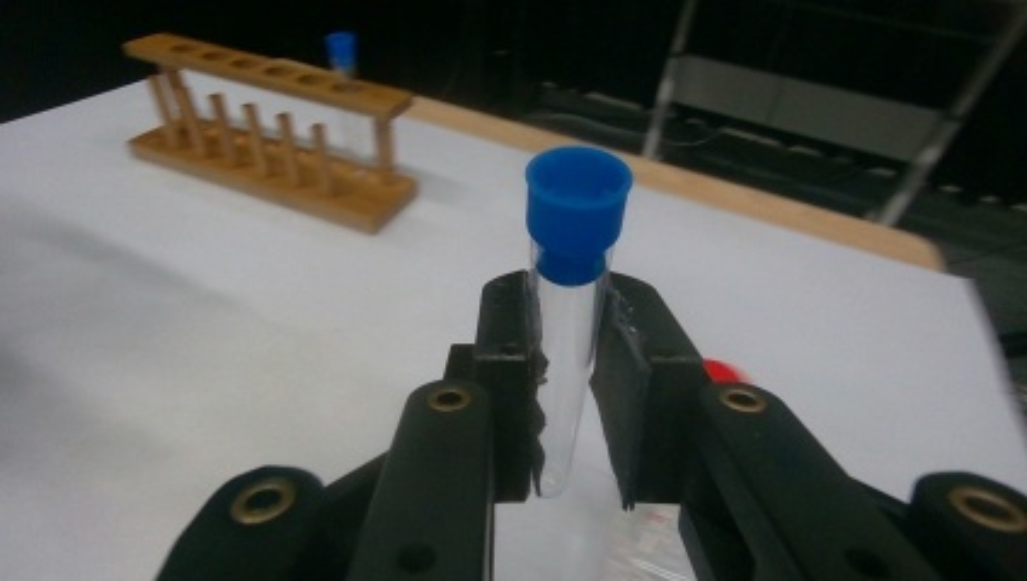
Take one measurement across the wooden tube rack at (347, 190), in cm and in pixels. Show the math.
True span: about 10.4 cm
Edge pixels: (250, 191), (286, 60)
Span in pixels = sqrt((286 - 250)^2 + (191 - 60)^2) = 136 px
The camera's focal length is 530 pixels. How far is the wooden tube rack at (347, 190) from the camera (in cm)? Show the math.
Distance = focal length * true span / span in pixels = 530 * 10.4 / 136 = 40.5 cm
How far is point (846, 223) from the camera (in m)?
0.504
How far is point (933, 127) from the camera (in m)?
1.407
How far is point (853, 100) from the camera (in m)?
1.486
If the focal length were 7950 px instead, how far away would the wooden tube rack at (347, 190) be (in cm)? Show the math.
Distance = focal length * true span / span in pixels = 7950 * 10.4 / 136 = 607.9 cm
